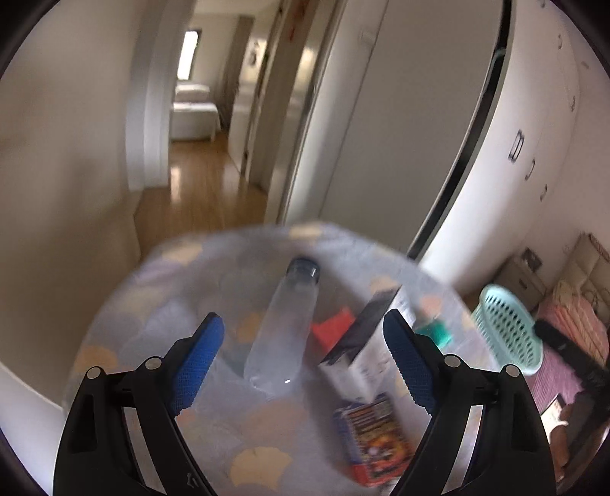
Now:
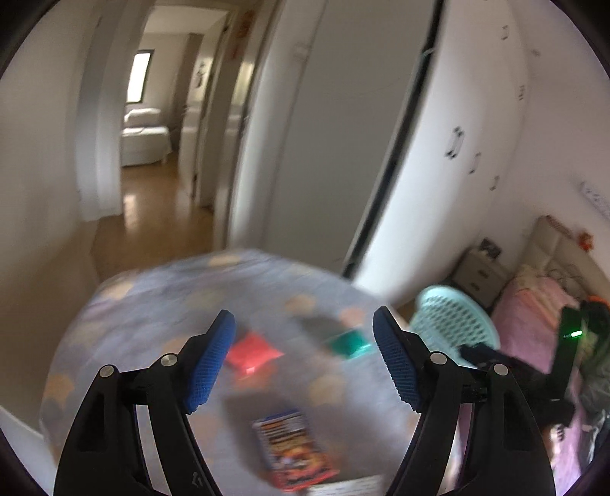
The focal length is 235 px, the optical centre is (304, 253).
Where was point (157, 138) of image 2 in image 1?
[206, 115]
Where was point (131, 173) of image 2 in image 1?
[179, 146]
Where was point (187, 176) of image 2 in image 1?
[237, 153]
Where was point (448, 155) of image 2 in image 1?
[511, 157]
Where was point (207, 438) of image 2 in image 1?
[288, 429]
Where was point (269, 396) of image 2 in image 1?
hidden
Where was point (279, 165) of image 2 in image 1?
[342, 148]
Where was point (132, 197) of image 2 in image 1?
[179, 170]
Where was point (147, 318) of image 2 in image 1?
[220, 288]
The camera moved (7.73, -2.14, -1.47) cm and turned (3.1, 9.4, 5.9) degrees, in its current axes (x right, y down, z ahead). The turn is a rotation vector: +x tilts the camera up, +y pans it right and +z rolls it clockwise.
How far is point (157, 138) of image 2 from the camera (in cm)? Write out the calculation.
Match in image 1: (206, 115)
Lens distortion: too large to triangulate
Depth ≈ 262.0 cm
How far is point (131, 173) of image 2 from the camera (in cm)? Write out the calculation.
Match in image 1: (179, 146)
Lens distortion: too large to triangulate
Depth ≈ 241.6 cm
